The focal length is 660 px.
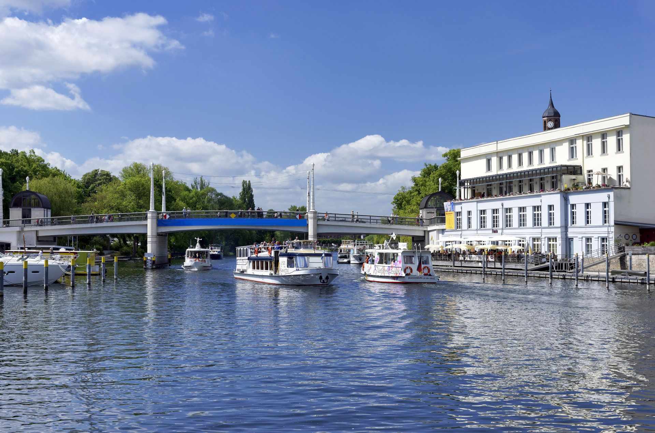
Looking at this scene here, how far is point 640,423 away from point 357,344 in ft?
44.8

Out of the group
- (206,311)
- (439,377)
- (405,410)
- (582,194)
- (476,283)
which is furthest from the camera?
(582,194)

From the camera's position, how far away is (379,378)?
72.7ft

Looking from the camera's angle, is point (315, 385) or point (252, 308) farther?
point (252, 308)

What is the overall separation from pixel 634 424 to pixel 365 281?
173 feet

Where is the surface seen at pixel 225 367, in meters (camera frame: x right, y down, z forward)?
(-3.72, 5.50, 23.97)

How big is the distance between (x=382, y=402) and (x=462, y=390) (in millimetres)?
3151

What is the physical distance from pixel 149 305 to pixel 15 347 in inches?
704

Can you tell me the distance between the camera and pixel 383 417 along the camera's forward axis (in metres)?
17.8

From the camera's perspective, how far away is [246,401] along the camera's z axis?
1941 cm

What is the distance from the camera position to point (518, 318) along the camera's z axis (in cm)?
3766

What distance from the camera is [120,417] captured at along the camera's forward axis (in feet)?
58.7

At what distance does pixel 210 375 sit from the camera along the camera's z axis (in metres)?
22.7

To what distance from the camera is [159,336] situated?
31.7m

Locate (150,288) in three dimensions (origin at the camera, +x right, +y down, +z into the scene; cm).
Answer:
(-1660, 671, 6169)

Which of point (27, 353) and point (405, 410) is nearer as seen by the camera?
point (405, 410)

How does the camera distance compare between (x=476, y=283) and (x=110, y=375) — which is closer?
(x=110, y=375)

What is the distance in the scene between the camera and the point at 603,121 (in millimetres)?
78375

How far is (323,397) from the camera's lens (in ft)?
65.0

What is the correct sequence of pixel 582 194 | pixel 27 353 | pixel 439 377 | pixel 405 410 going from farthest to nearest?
1. pixel 582 194
2. pixel 27 353
3. pixel 439 377
4. pixel 405 410

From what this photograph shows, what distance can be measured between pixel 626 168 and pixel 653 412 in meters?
63.0

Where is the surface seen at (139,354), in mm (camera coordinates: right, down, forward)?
(-7674, 5598, 26812)

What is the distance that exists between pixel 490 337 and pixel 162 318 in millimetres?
19093
